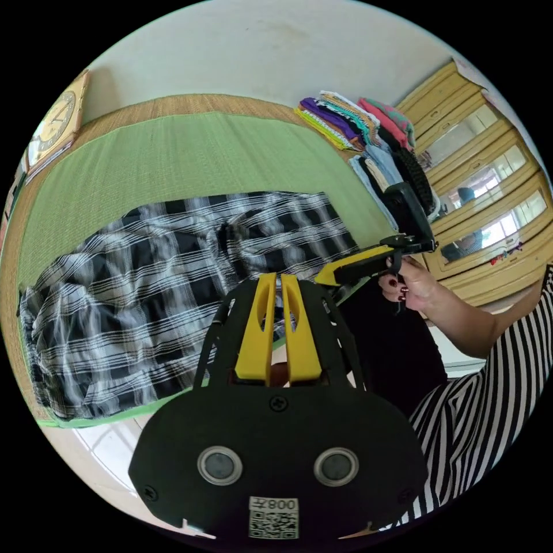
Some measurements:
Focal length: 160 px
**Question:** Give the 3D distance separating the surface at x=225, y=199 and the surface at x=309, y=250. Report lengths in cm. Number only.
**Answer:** 20.9

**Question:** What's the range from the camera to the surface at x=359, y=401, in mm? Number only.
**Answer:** 45

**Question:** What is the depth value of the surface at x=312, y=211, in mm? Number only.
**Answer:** 394

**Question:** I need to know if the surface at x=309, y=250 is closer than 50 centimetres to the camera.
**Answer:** yes

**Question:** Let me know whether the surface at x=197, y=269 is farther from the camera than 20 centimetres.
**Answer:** yes

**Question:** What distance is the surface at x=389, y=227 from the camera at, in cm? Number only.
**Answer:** 59.2

